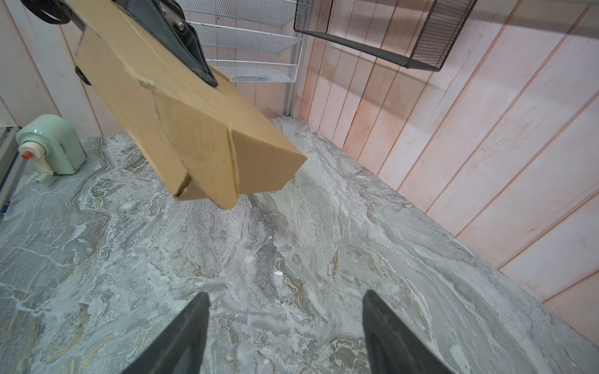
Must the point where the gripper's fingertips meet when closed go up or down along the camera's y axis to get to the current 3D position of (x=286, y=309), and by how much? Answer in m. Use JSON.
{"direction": "down", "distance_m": 0.106}

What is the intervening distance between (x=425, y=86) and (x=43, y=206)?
0.75 m

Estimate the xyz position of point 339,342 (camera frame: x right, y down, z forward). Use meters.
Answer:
(0.065, 0.184, 0.262)

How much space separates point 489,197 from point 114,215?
682 mm

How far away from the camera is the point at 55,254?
28.9cm

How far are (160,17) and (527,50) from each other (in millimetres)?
515

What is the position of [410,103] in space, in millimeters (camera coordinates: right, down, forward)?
(291, -179, 495)

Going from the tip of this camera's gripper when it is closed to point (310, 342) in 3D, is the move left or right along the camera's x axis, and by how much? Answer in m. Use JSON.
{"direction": "right", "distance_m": 0.028}

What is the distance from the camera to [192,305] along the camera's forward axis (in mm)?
83

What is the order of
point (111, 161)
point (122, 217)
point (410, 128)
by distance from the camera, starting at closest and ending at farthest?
point (122, 217)
point (111, 161)
point (410, 128)

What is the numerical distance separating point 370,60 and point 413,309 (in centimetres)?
54.0

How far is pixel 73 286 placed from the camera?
0.866 feet

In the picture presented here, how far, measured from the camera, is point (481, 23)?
14.41 inches

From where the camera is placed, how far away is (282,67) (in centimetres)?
62.7

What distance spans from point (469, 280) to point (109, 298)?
544 mm

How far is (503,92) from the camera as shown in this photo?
0.36 metres

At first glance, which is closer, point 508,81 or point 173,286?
point 173,286

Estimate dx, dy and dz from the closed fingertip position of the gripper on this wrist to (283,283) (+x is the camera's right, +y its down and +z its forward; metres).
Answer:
(-0.007, 0.085, 0.212)

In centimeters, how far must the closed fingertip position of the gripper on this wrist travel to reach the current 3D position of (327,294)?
23.8

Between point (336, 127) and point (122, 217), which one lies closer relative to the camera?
point (122, 217)

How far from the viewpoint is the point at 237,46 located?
59.3 centimetres

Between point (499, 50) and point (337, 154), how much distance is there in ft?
1.21

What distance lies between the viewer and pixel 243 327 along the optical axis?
0.26m

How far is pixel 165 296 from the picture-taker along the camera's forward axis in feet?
0.89

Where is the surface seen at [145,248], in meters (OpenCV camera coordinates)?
(-0.213, 0.091, 0.315)

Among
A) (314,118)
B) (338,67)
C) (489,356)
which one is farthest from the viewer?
(314,118)
